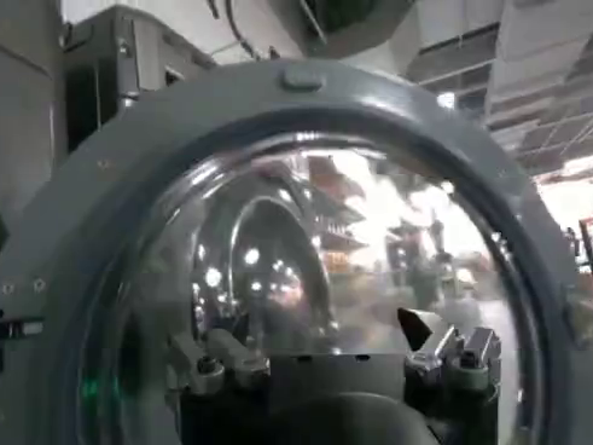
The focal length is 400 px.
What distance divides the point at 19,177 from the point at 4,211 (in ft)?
0.116

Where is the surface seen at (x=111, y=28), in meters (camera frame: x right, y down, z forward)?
(-0.235, -0.246, 0.512)

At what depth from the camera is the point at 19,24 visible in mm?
380

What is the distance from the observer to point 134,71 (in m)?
0.507

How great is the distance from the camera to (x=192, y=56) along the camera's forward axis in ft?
2.043

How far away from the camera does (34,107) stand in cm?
37.7

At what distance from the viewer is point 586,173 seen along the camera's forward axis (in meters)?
5.327

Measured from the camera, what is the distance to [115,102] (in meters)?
0.485

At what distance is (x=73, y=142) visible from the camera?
0.482 m

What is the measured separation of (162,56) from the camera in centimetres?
55.3

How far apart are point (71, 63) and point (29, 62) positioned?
14.4 cm

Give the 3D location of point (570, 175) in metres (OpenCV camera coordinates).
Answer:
(3.809, -0.646, 5.388)

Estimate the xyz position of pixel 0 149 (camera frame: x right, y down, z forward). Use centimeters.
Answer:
(-24.7, -6.1, 34.0)

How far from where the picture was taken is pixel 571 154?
536.6 centimetres
